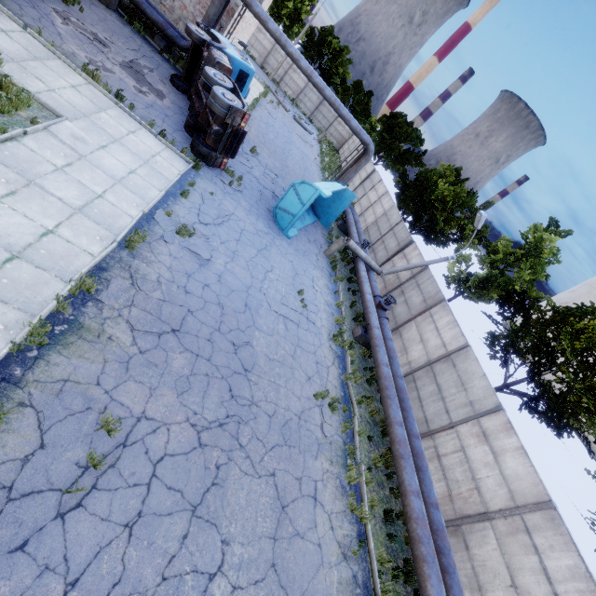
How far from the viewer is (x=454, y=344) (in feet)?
43.2

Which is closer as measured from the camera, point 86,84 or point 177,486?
point 177,486

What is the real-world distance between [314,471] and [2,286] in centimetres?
790

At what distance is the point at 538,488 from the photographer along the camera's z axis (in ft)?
28.5

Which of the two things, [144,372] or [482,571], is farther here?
[482,571]

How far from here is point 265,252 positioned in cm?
1262

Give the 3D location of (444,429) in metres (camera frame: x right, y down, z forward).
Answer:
(5.67, 5.09, 11.52)

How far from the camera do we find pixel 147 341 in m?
6.66

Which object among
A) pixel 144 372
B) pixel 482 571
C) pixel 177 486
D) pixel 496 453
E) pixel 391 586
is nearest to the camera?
pixel 177 486

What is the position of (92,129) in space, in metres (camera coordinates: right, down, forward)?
(-6.42, -5.25, 9.31)

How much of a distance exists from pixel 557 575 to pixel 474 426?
404 centimetres

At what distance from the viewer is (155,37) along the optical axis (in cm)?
1666

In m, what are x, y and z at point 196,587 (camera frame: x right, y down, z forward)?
(-1.66, 4.72, 4.86)

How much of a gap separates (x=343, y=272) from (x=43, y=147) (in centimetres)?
1395

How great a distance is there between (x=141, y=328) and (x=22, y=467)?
9.76 feet

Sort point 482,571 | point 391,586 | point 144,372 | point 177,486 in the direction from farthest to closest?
1. point 482,571
2. point 391,586
3. point 144,372
4. point 177,486

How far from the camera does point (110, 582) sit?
167 inches

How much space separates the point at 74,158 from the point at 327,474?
11.1 metres

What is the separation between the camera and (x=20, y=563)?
3.79 metres

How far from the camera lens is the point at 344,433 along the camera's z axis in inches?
376

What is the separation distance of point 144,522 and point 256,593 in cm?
250

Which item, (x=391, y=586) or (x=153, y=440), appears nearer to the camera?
(x=153, y=440)

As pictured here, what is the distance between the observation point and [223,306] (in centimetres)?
887
